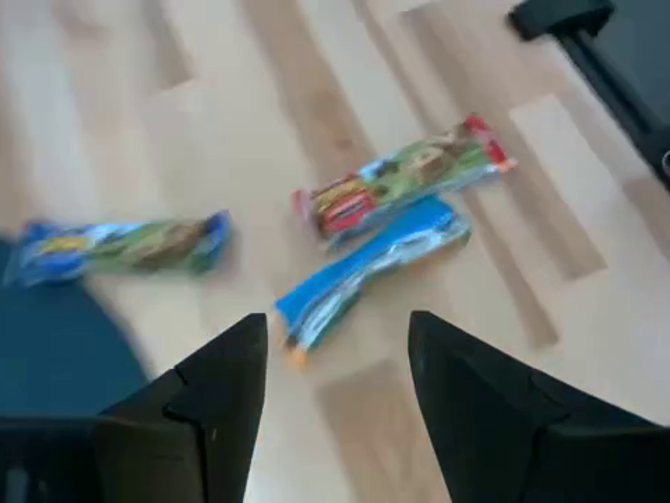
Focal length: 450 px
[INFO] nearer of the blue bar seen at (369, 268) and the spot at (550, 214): the blue bar seen at (369, 268)
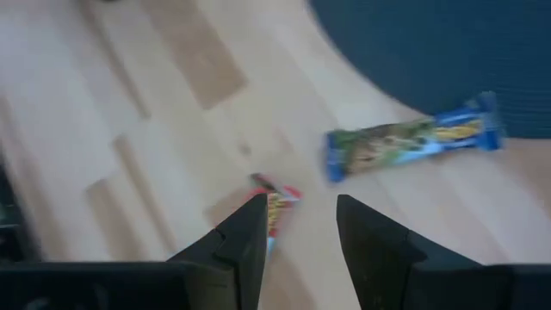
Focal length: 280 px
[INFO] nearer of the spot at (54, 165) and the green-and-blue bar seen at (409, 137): the green-and-blue bar seen at (409, 137)
